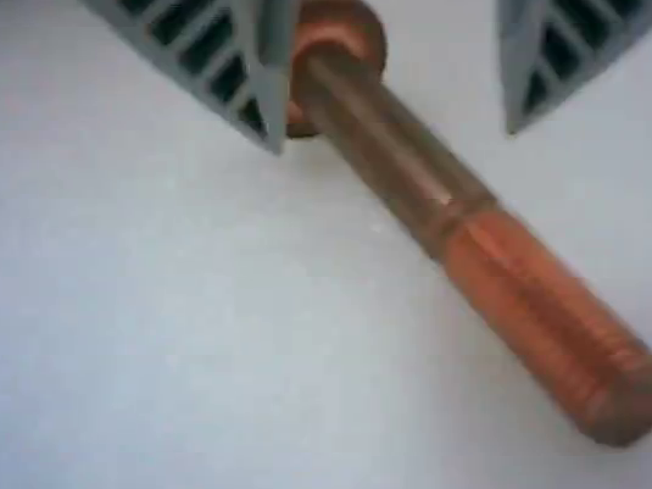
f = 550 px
**I want to know how far the point at <123, 62> is from the point at <290, 305>. Answer in mm. Roughly is fine.**
94 mm.

**What's the depth of the point at <299, 388> in this frame, in mm? Roughly is fine.**
179 mm.

**Would you say the point at <290, 305> sits under 400 mm away from the camera? Write 1 for yes and 0 for no.**
1

**What depth would a depth sensor at the camera report for the point at <478, 143>, in mm? Roughly is fine.**
165 mm.

**From where this photo was taken, how far away is the point at <291, 171>, in mm? Roughly is fine.**
173 mm.

**Judging from the image, how far is the point at <299, 388> from the point at <291, 171>, in mm? Roughly is fine.**
70 mm.

**Checking: how far is the point at <306, 268> from the point at <478, 143>, in mm? Roughly is fine.**
66 mm.

**Are the camera and the point at <446, 300> less than 97 mm apart? Write 1 for yes and 0 for no.**
0

